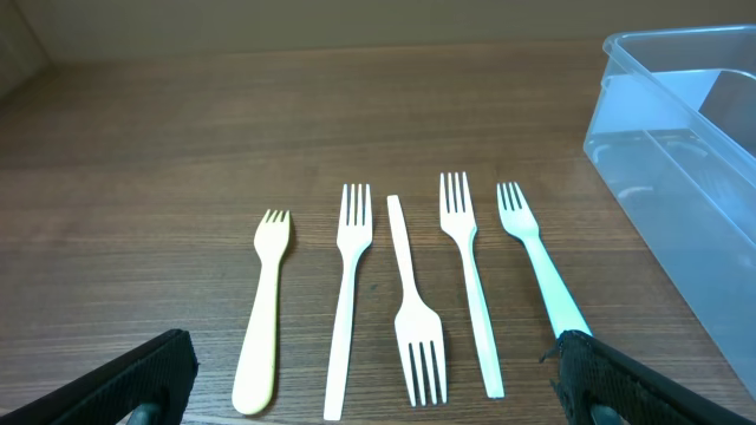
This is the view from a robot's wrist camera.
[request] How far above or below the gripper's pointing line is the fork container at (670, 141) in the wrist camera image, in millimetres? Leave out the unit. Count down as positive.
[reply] -8
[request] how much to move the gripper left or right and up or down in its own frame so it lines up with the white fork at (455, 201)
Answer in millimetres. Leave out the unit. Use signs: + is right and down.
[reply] [64, 60]
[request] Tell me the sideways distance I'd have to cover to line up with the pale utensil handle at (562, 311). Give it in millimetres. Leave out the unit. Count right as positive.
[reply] 115
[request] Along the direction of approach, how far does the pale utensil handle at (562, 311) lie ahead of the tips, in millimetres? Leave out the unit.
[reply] 116
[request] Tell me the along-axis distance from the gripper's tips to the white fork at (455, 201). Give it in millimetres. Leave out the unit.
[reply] 222
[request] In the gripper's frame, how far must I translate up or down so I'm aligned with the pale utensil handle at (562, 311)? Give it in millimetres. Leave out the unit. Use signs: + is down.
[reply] 87
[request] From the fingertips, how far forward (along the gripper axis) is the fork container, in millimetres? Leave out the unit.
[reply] 167
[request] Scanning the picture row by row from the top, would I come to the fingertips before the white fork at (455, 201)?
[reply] no
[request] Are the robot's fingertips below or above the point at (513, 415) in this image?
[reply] above
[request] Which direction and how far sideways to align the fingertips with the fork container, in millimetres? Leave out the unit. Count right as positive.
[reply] 186
